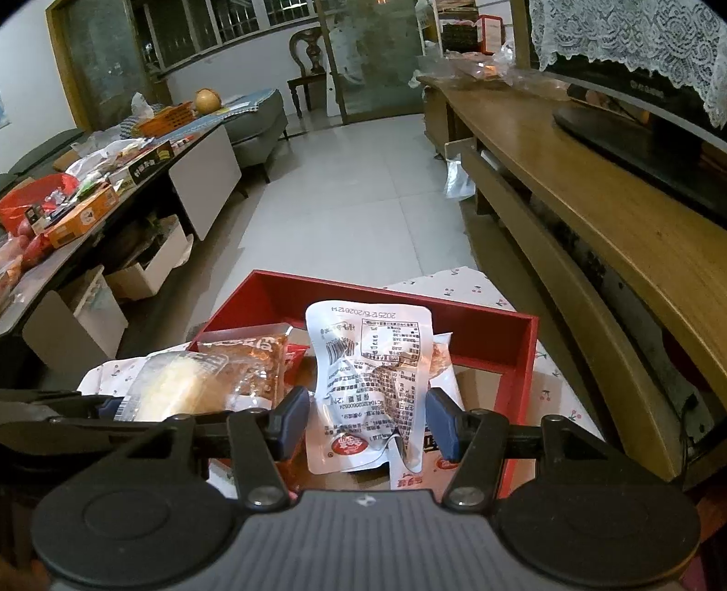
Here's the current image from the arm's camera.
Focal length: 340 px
- Is the wooden TV bench located at (x=592, y=216) nearer the camera than the white printed snack pouch located at (x=369, y=377) is? Yes or no?
- no
- What is the true 3D distance from the wooden TV bench located at (x=592, y=216) to the white printed snack pouch located at (x=369, y=377)? In centimetres, please.
- 26.0 cm
- Camera distance of the box located at (x=477, y=327)? In centimetres, please.
- 27.7 cm
- Find the depth of pixel (x=340, y=92). In centimetres, please.
- 228.6 cm
- At what distance from the camera does pixel (x=455, y=252) appear? In centimetres, please.
- 91.2 cm
- Determine whether pixel (x=130, y=191) is positioned farther from the camera than pixel (x=612, y=252). Yes or no?
- yes
- Which one is less deep in the scene, pixel (x=280, y=148) or pixel (x=636, y=227)?
- pixel (x=636, y=227)
- What's the z-distance of pixel (x=552, y=192) from the camera? In centimetres, please.
- 29.9 cm
